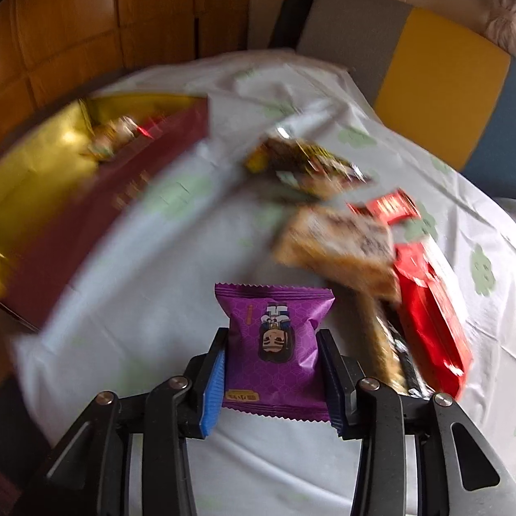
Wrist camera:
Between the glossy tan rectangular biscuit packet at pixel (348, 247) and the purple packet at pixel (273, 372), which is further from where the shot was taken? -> The glossy tan rectangular biscuit packet.
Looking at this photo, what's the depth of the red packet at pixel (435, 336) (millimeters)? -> 128 mm.
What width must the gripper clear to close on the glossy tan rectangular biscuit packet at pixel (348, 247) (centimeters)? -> 7.0 cm.
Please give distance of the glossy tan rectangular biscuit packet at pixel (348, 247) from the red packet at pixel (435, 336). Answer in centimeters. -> 8.0 cm.
